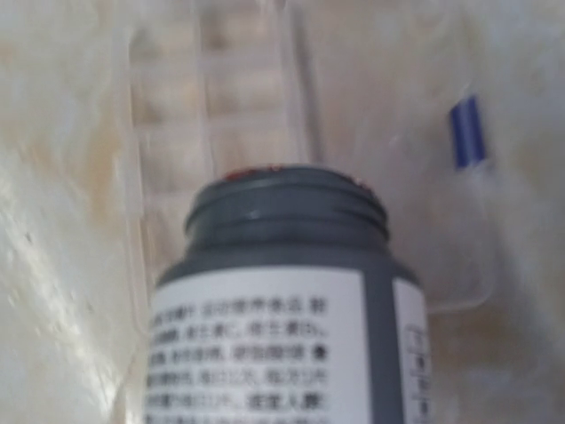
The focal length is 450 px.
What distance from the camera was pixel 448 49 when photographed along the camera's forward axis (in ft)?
0.607

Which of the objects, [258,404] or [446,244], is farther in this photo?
[446,244]

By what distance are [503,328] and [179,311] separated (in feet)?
0.523

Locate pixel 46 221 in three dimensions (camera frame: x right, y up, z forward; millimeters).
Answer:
(-97, -4, 173)

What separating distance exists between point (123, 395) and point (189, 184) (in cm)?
8.9

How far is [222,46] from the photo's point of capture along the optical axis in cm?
18.1

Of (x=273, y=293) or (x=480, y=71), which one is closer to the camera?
(x=273, y=293)

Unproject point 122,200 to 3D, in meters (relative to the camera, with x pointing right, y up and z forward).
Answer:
(-0.064, 0.005, 0.175)

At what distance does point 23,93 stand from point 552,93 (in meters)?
0.236

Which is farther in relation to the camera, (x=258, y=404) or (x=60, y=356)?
(x=60, y=356)

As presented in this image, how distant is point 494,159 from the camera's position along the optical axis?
18.3 centimetres

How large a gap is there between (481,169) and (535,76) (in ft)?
0.176

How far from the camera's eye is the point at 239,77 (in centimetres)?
18.0

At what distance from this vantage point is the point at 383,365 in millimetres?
61

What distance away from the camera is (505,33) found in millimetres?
187

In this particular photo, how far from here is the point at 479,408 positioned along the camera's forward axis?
0.570ft

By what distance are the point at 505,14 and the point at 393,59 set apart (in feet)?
0.205

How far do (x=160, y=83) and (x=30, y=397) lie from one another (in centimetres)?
14.2

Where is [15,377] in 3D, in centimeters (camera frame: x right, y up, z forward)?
(-11.2, -6.9, 16.7)

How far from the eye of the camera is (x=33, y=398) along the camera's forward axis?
167 mm

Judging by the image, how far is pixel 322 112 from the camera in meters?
0.181
